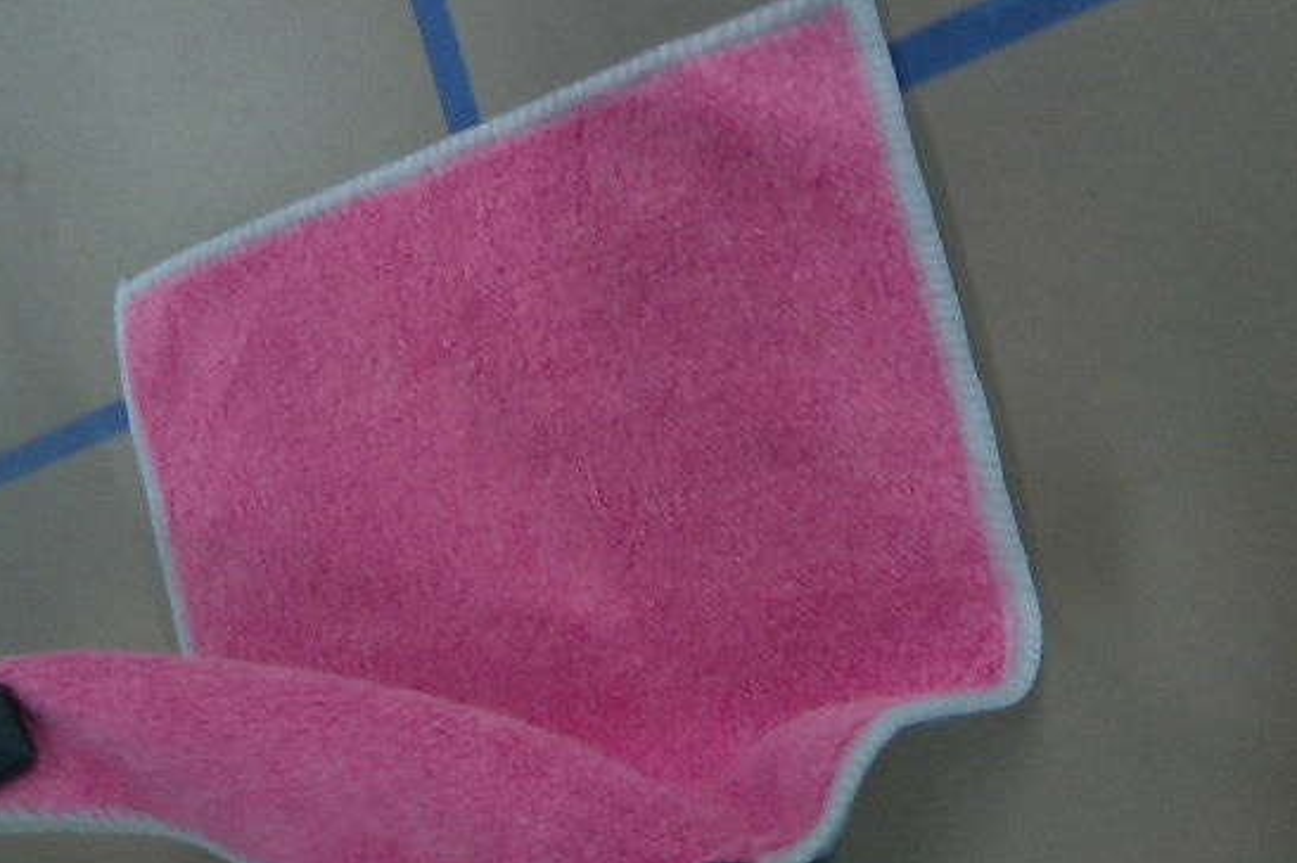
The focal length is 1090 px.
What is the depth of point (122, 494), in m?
0.34
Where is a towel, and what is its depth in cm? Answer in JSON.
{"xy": [582, 510], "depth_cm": 26.1}
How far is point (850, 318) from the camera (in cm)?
22.8
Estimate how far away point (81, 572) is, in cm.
35.5
